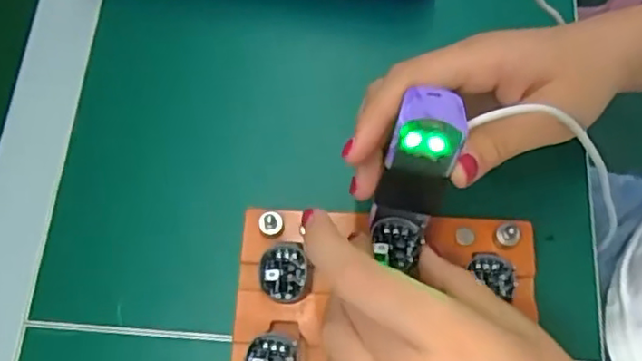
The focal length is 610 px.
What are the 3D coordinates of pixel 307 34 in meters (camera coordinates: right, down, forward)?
(-0.008, -0.090, 0.382)

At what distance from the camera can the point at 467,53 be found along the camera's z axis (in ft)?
0.84

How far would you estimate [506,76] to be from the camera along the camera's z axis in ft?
0.85

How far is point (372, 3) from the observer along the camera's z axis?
38.2 cm

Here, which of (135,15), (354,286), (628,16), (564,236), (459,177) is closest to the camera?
(354,286)

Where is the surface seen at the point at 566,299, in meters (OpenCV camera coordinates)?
(0.130, 0.063, 0.324)

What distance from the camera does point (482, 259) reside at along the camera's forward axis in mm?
308

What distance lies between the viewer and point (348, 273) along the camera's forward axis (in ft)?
0.68

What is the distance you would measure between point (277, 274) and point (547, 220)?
150 mm

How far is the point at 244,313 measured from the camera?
304mm

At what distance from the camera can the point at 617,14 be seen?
0.981 feet

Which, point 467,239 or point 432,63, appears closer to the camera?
point 432,63

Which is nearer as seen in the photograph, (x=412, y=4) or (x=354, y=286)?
(x=354, y=286)

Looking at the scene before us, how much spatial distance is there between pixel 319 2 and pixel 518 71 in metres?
0.16

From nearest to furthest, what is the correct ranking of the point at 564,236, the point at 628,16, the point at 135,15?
1. the point at 628,16
2. the point at 564,236
3. the point at 135,15

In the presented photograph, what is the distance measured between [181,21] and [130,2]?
0.03m

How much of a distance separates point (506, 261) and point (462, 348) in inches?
4.63

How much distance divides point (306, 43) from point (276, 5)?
0.094 feet

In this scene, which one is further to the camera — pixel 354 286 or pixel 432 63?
pixel 432 63

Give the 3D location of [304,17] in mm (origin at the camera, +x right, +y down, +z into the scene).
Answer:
(-10, -100, 380)

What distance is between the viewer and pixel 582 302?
0.32m

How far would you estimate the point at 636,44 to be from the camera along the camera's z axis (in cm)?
28.7

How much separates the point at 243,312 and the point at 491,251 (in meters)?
0.13
